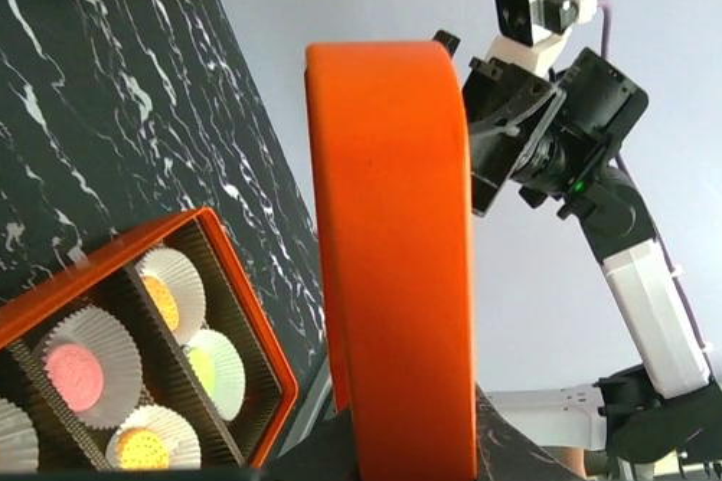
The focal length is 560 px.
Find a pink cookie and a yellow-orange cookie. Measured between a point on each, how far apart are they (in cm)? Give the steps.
Pink cookie: pixel (77, 375), depth ≈ 35.9 cm
Yellow-orange cookie: pixel (140, 450), depth ≈ 38.3 cm
Gap across the image ≈ 6.1 cm
Depth gap = 38.3 - 35.9 = 2.4 cm
Distance = sqrt(gap across the image^2 + depth gap^2) = sqrt(6.1^2 + 2.4^2) = 6.6 cm
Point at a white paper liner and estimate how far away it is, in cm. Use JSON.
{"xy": [166, 264], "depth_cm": 45.0}
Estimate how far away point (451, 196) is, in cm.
6.5
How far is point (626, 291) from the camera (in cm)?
52.8
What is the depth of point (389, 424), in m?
0.074
